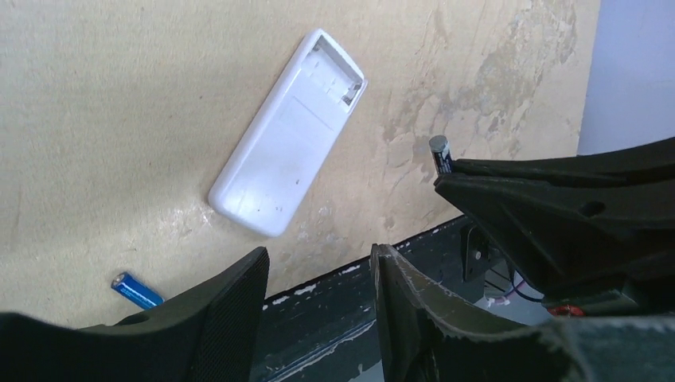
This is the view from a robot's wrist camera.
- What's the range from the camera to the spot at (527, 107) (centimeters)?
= 43.0
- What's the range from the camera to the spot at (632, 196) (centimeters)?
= 12.7
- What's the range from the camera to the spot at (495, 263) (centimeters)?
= 43.6
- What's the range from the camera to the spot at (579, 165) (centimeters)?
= 15.4
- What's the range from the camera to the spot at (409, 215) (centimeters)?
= 32.8
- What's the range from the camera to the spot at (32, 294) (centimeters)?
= 16.3
